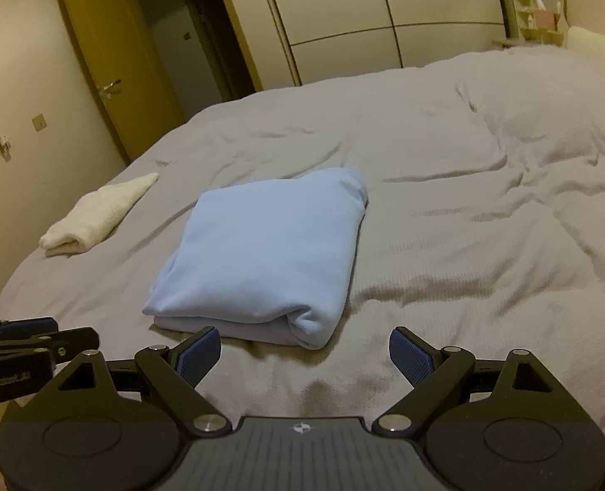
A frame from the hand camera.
[request] Determine whether the spot at pixel (374, 79) is located at a distance greater than 150 cm from the camera.
[reply] Nope
[request] Determine whether the spot at pixel (83, 312) is located at a distance greater than 70 cm from the camera.
[reply] Nope
[request] Determine whether the spot at pixel (509, 471) is located at a distance greater than 2 cm from the camera.
[reply] Yep
[request] Determine whether the spot at pixel (63, 122) is located at a distance greater than 91 cm from the camera.
[reply] Yep
[request] Determine whether the spot at pixel (491, 310) is located at a distance greater than 20 cm from the camera.
[reply] Yep
